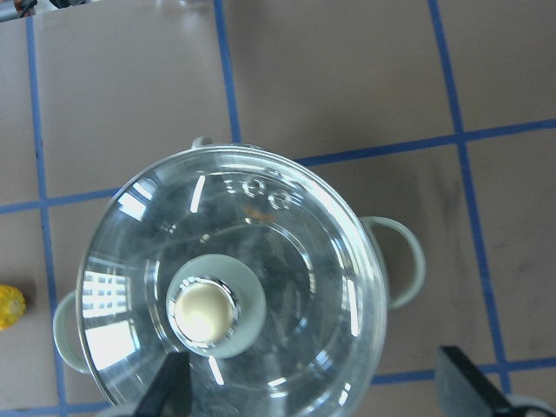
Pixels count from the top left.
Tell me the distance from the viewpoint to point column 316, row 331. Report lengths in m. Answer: It's 0.331 meters away.
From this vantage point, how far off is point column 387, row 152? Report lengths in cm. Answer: Estimated at 40.9 centimeters.
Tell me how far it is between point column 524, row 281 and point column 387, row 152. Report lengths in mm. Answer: Estimated: 177 millimeters.
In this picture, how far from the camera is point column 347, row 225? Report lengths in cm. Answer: Roughly 29.8 centimeters from the viewpoint.
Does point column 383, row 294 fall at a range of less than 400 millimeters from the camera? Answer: yes
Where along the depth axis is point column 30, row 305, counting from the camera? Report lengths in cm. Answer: I'd estimate 44.7 centimeters.
